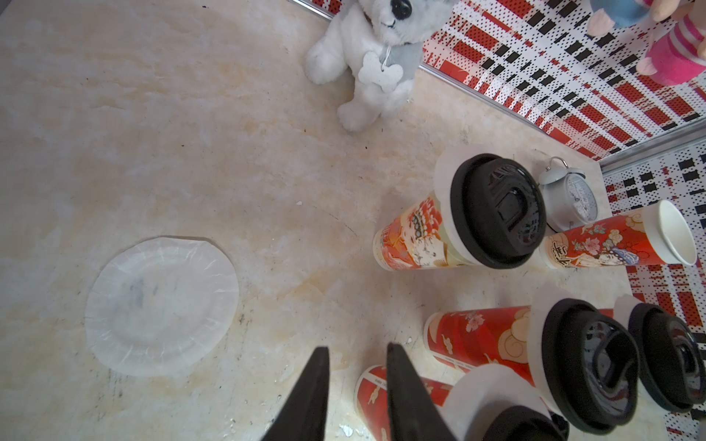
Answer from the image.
Looking down the gripper's axis, the fingertips are behind the black lid at (498, 215) by nine centimetres.
Horizontally, the black lid at (498, 215) is offset from the gripper to the right.
